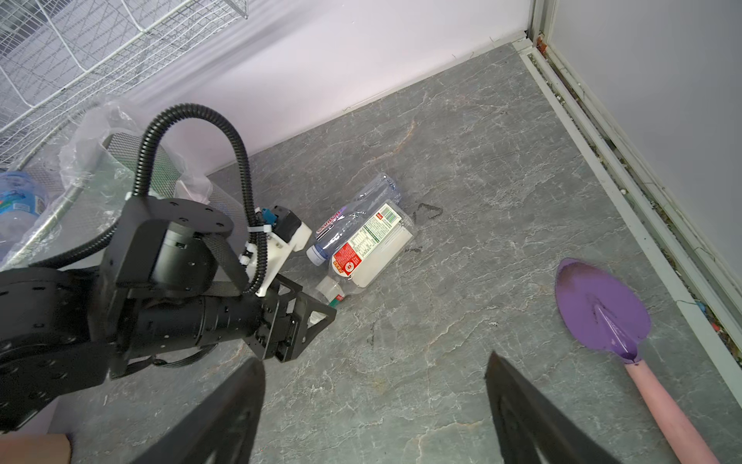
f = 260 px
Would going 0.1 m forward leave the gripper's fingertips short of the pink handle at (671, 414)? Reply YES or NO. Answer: NO
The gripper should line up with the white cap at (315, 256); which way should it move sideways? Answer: Left
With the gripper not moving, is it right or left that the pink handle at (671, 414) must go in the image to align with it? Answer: Left
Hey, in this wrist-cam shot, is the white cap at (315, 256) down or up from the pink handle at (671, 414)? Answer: Up
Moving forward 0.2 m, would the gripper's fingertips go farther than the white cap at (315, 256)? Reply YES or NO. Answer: NO
